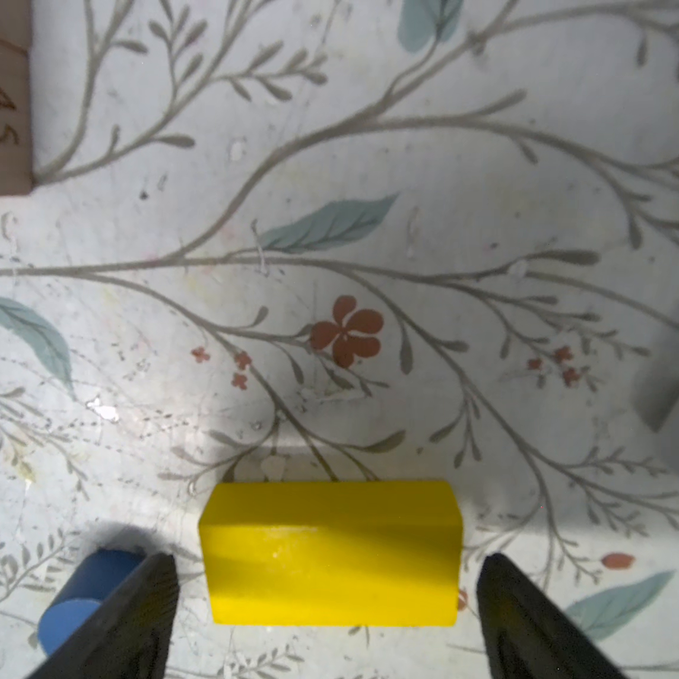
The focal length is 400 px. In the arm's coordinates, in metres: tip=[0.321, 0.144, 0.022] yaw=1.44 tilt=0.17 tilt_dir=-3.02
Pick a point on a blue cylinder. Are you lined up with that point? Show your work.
Blue cylinder: at (81, 592)
Going straight down, the gripper lands at: (324, 575)
Error right in the image ≈ -0.062 m
Error up in the image ≈ -0.010 m
Image right, in the arm's axes = (cos(yaw), sin(yaw)) = (cos(1.44), sin(1.44)) = (0.130, 0.991)
Image up, in the arm's axes = (-sin(yaw), cos(yaw)) = (-0.991, 0.130)
Move = error right * image right + error up * image up = -0.062 * (0.130, 0.991) + (-0.010) * (-0.991, 0.130) = (0.002, -0.063) m
Goal = tip + move = (0.321, 0.144) + (0.002, -0.063) = (0.323, 0.081) m
Length of the move = sqrt(0.002^2 + (-0.063)^2) = 0.063 m
Lined up (within 0.02 m)? 0.063 >= 0.02, so no
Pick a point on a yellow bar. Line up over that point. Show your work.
Yellow bar: at (332, 552)
Going straight down, the gripper lands at: (324, 575)
Error right in the image ≈ 0.002 m
Error up in the image ≈ 0.007 m
Image right, in the arm's axes = (cos(yaw), sin(yaw)) = (cos(1.44), sin(1.44)) = (0.130, 0.991)
Image up, in the arm's axes = (-sin(yaw), cos(yaw)) = (-0.991, 0.130)
Move = error right * image right + error up * image up = 0.002 * (0.130, 0.991) + 0.007 * (-0.991, 0.130) = (-0.007, 0.003) m
Goal = tip + move = (0.321, 0.144) + (-0.007, 0.003) = (0.314, 0.147) m
Length of the move = sqrt((-0.007)^2 + 0.003^2) = 0.008 m
Lined up to begin with (within 0.02 m)? 0.008 < 0.02, so yes
